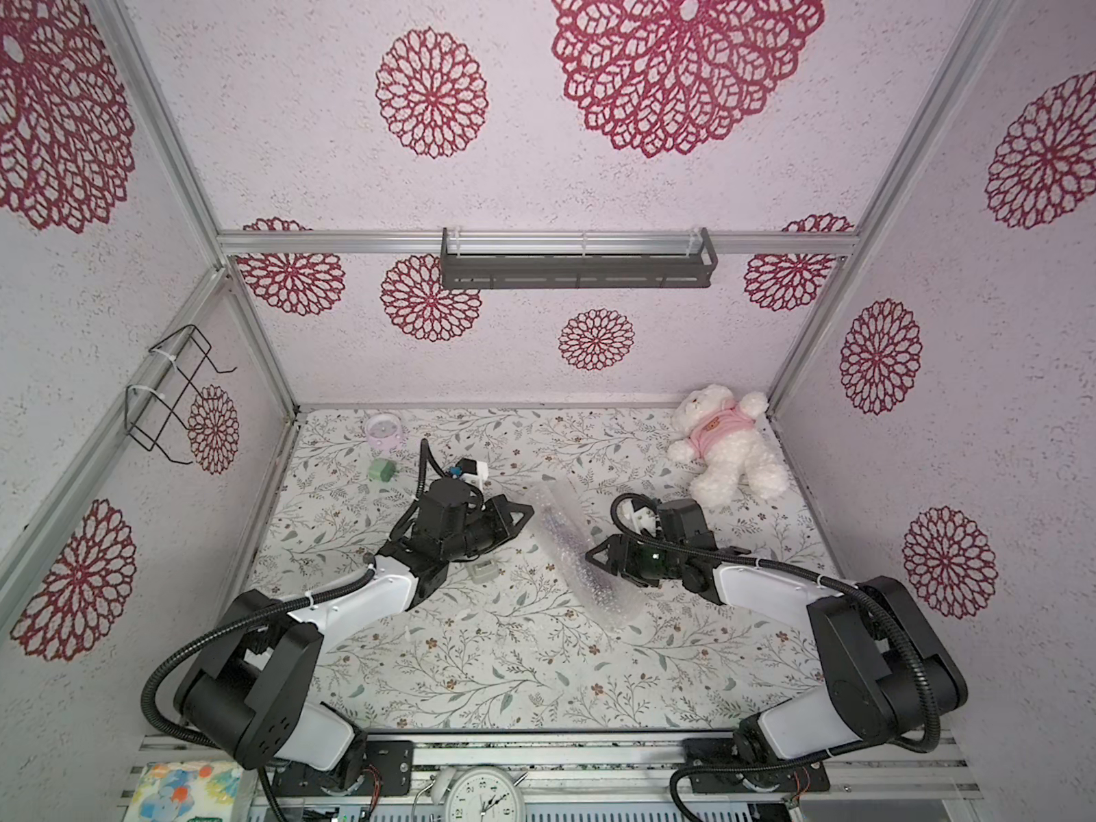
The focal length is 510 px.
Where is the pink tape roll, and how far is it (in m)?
(386, 435), 1.151 m
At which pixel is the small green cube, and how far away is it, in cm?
(378, 470), 109.4 cm
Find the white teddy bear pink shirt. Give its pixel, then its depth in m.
(719, 432), 1.070 m
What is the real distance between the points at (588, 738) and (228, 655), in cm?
56.2
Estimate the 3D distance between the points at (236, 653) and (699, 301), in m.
1.025
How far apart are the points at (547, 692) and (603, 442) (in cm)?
56.1
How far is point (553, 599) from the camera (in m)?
0.931
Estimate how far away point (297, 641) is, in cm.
44.6
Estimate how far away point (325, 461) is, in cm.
113.5
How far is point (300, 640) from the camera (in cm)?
44.8
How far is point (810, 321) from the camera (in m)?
1.085
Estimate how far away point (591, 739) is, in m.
0.785
